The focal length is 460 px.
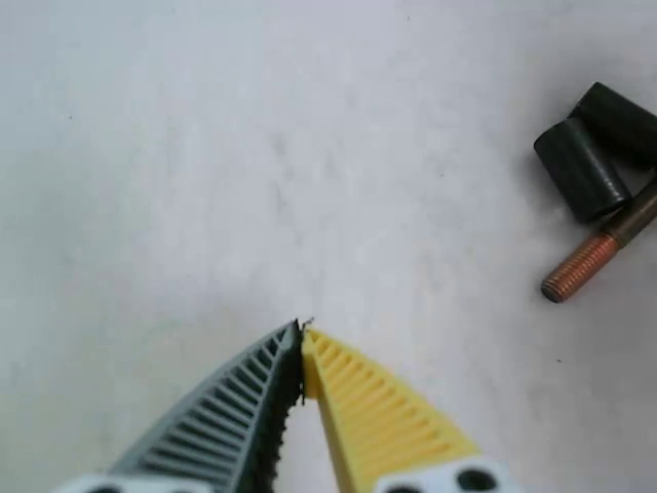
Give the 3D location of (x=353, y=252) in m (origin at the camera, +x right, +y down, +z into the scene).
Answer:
(0.009, 0.001, 0.185)

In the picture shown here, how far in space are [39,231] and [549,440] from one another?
0.216 m

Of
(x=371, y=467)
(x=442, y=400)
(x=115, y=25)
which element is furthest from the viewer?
(x=115, y=25)

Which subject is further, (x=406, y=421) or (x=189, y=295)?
(x=189, y=295)

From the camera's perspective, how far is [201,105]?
0.702 feet

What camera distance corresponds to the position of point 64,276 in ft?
0.640

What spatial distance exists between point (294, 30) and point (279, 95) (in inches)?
1.33

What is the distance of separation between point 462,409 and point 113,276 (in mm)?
147

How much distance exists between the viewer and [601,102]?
0.578 feet

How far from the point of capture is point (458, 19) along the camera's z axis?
0.684ft

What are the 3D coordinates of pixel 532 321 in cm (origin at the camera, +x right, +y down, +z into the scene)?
(7.2, 2.6, 16.7)

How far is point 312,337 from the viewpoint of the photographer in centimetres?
12.9

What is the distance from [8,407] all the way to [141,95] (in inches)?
5.68

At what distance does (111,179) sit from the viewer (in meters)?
0.207

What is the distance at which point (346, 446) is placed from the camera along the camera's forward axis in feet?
0.297

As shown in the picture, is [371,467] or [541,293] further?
[541,293]

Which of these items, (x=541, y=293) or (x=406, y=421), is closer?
(x=406, y=421)

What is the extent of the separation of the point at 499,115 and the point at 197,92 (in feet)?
0.442

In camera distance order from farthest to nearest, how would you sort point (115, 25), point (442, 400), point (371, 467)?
point (115, 25) → point (442, 400) → point (371, 467)

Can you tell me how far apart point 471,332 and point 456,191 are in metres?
0.056

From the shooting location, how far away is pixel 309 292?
182 millimetres

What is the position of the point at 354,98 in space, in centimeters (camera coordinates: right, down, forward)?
(1.1, -6.7, 20.5)

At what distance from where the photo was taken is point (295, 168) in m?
0.200
